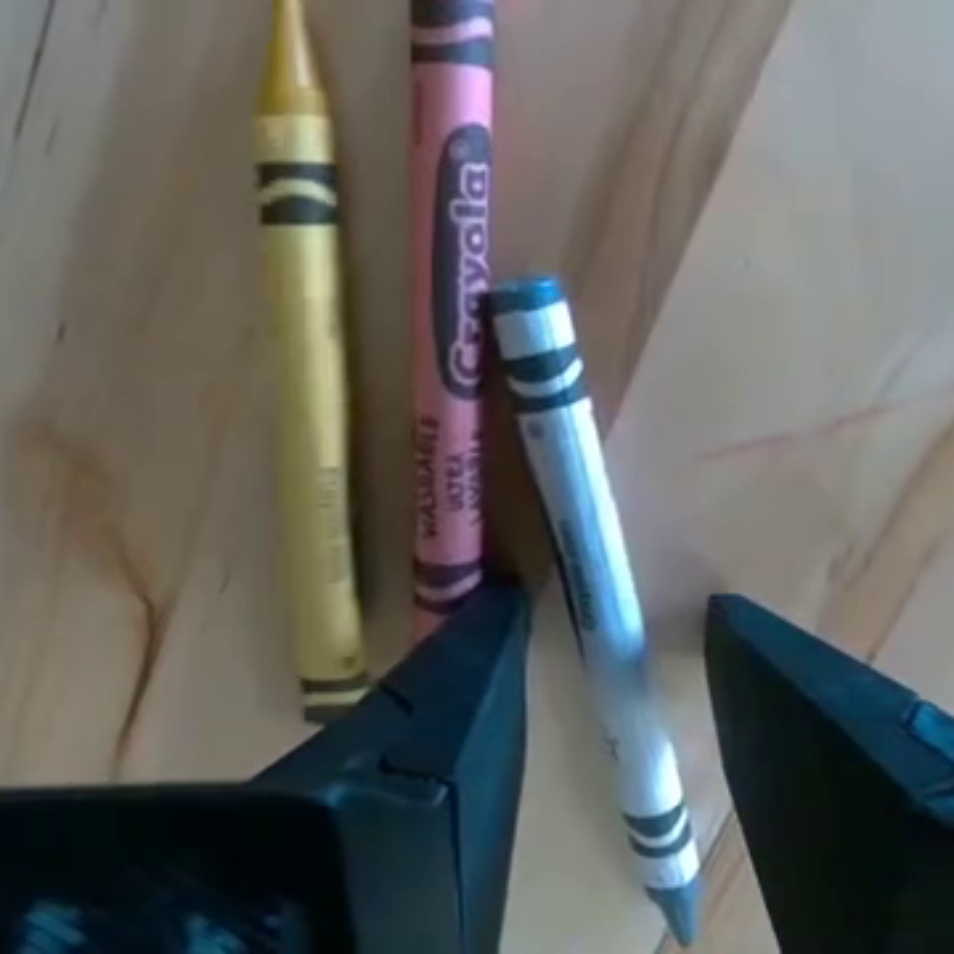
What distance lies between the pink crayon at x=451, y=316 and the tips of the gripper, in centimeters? 4.7
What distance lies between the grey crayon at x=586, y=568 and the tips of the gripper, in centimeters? 2.0
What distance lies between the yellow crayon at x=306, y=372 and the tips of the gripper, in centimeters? 5.1
